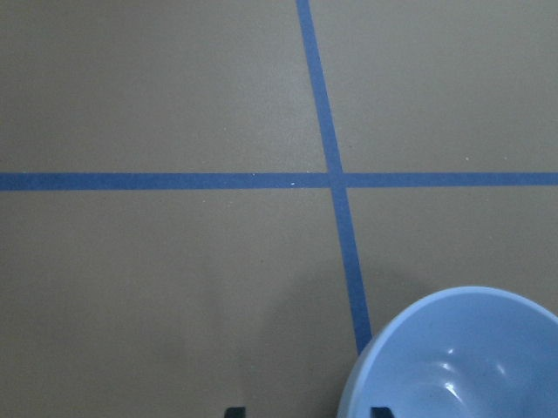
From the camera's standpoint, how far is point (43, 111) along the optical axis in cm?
22.1

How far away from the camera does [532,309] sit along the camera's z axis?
186 mm

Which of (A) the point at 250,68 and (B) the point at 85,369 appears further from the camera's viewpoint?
(A) the point at 250,68

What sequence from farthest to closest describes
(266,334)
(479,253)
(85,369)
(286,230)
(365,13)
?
(365,13) → (479,253) → (286,230) → (266,334) → (85,369)

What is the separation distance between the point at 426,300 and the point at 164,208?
0.14 metres

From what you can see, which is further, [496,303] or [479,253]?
[479,253]

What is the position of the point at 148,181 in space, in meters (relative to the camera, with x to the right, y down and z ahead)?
(-0.071, -0.016, 0.222)

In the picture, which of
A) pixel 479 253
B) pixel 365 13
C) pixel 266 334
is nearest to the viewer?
pixel 266 334

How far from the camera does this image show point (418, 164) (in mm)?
267

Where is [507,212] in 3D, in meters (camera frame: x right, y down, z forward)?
(0.153, 0.001, 0.270)

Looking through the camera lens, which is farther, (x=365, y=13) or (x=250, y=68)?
(x=365, y=13)

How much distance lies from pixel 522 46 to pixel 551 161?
0.11 meters

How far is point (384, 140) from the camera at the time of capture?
0.27m

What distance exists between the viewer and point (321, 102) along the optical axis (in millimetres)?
267

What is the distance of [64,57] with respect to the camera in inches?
9.27

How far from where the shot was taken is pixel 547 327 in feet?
0.62

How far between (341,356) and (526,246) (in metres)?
0.15

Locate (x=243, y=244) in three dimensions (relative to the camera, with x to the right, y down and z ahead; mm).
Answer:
(-19, 18, 221)

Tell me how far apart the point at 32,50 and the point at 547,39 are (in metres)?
0.39

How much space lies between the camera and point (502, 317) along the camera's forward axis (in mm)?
194

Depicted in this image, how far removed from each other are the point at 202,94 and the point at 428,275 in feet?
0.57

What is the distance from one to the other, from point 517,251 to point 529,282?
21 mm

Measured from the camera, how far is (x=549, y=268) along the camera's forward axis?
26.2 centimetres
